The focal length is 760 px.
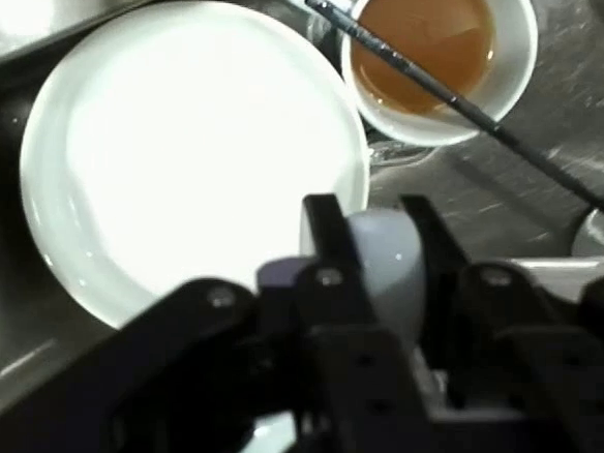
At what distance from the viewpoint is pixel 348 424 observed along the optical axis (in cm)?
8.8

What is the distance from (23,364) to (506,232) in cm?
28.1

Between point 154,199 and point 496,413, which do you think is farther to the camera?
point 154,199

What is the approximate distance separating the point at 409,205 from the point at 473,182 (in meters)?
0.293

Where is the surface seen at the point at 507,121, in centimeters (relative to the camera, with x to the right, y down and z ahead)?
(11.4, -5.9, 43.4)

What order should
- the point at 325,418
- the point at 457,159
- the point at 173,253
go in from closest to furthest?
1. the point at 325,418
2. the point at 173,253
3. the point at 457,159

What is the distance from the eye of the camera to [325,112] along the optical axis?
1.146 feet

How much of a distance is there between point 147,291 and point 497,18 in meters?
0.211

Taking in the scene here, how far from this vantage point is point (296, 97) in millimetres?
350

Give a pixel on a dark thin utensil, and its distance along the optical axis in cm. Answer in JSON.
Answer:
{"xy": [521, 150], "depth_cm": 36.5}

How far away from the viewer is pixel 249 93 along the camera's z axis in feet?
1.143

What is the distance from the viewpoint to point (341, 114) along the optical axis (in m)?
0.347

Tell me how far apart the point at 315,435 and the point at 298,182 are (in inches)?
10.54

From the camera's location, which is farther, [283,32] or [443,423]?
[283,32]

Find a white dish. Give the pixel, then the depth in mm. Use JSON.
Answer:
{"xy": [190, 156], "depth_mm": 353}

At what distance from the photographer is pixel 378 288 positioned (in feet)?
0.474

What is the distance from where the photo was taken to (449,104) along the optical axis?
35.3cm

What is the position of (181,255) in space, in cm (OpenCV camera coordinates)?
(-5.8, 1.4, 36.2)

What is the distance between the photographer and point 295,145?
1.168 ft
